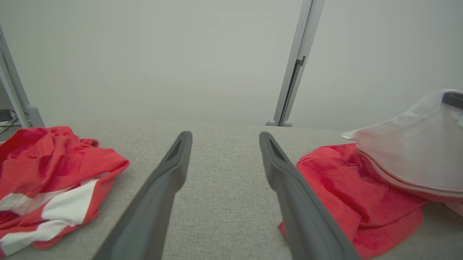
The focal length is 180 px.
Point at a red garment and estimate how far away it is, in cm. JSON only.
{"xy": [347, 195], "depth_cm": 19.8}
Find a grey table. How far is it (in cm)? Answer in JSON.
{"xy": [224, 188], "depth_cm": 24.0}
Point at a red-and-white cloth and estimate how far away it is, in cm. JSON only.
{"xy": [54, 180], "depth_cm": 18.1}
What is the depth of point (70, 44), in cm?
57.2
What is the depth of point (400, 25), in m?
0.588
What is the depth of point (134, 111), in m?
0.698
